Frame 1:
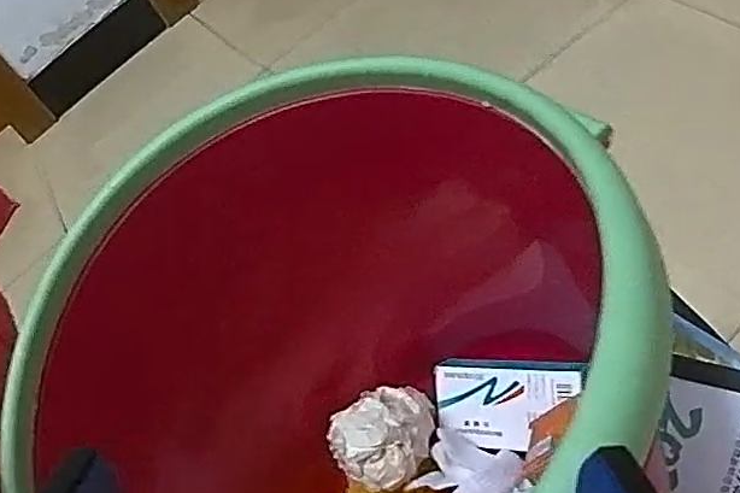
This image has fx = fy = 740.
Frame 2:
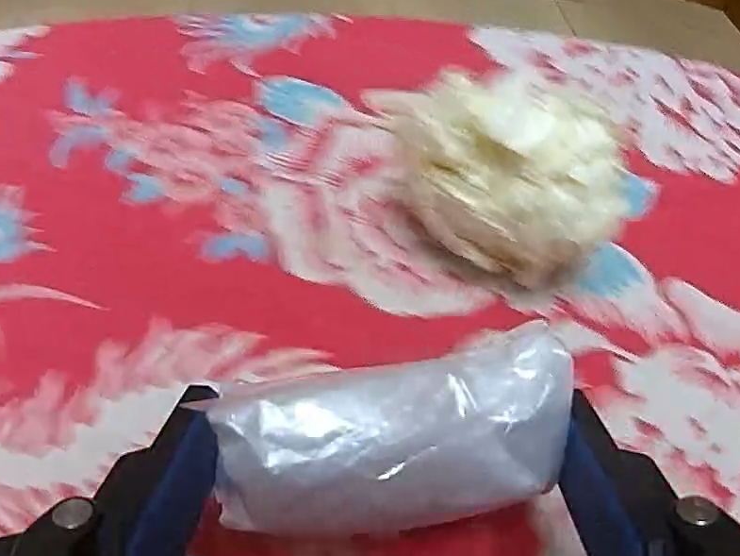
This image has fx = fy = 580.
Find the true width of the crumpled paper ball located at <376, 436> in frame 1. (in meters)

0.06

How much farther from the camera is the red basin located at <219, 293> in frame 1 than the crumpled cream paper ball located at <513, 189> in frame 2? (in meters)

0.19

